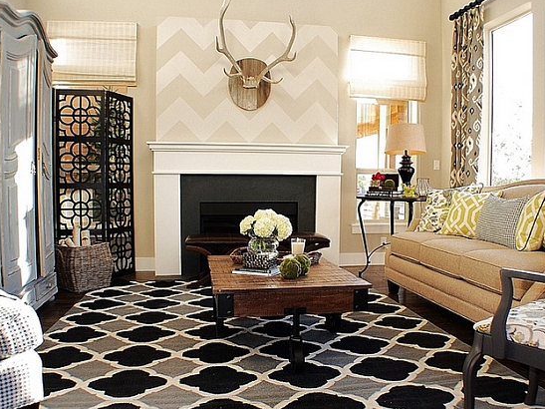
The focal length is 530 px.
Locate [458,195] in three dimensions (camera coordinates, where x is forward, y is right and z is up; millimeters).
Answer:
(4289, 1513, 76)

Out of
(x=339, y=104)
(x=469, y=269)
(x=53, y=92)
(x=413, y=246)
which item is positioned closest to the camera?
(x=469, y=269)

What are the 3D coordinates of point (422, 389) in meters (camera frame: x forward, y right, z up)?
(2.44, 0.71, -0.87)

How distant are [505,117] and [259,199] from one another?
8.51 feet

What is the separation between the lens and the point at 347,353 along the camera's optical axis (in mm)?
2966

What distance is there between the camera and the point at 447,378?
258cm

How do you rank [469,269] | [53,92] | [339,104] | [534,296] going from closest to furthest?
[534,296] < [469,269] < [53,92] < [339,104]

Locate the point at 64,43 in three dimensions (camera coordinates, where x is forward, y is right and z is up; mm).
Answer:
(5523, -2092, 1615)

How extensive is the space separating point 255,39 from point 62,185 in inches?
96.4

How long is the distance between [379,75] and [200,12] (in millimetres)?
2031

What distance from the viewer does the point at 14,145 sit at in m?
3.41

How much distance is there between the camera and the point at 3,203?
319cm

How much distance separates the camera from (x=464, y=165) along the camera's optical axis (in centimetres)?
544

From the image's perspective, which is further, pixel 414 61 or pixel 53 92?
pixel 414 61

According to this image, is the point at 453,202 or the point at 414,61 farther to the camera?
the point at 414,61

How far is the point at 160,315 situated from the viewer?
381 centimetres

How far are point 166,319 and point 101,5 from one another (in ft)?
11.6

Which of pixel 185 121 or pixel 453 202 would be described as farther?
pixel 185 121

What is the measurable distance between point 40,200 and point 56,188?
1.07 metres

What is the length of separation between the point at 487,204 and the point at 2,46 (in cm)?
334

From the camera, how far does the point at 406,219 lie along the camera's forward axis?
20.1ft

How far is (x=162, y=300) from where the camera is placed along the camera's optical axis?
14.0 feet

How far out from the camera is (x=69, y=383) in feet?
8.34
